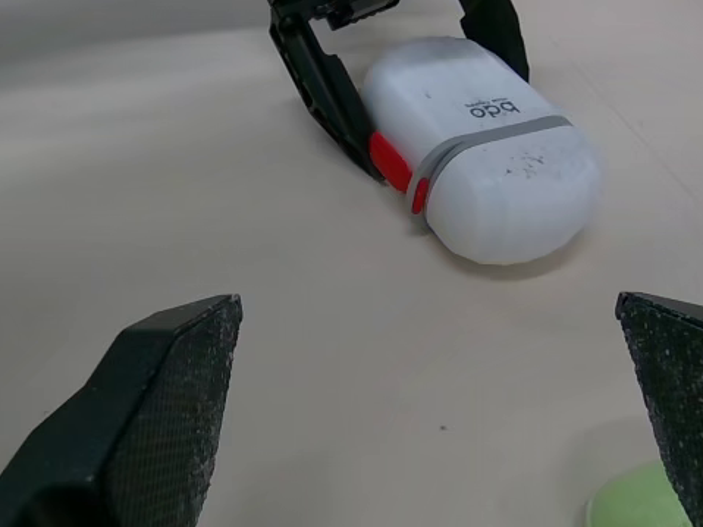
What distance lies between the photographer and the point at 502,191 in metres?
0.19

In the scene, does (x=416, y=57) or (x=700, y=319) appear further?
(x=416, y=57)

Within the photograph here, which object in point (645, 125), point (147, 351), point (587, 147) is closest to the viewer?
point (147, 351)

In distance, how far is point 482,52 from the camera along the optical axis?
24.9 cm

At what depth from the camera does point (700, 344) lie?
75 mm

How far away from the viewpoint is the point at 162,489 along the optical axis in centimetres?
6.8

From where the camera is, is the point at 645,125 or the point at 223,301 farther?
the point at 645,125

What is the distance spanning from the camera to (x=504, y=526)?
0.15 m

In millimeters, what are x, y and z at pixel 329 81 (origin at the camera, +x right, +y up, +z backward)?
(-9, 74, -234)

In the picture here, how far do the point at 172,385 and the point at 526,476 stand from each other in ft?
0.41

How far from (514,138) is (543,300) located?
2.40 inches

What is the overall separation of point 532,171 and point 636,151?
4.44 inches

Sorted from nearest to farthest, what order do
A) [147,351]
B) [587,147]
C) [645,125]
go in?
[147,351] < [587,147] < [645,125]

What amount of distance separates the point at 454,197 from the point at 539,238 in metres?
0.03

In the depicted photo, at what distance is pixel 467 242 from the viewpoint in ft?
0.67

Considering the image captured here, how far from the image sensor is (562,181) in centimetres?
19.9

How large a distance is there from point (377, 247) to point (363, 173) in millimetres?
42

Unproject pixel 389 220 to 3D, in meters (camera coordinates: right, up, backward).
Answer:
(0.016, 0.018, -0.239)

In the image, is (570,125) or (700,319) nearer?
(700,319)

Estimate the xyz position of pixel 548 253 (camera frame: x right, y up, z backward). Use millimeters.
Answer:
(73, 4, -210)

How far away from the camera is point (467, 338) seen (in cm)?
19.9

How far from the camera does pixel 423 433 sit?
0.17 metres
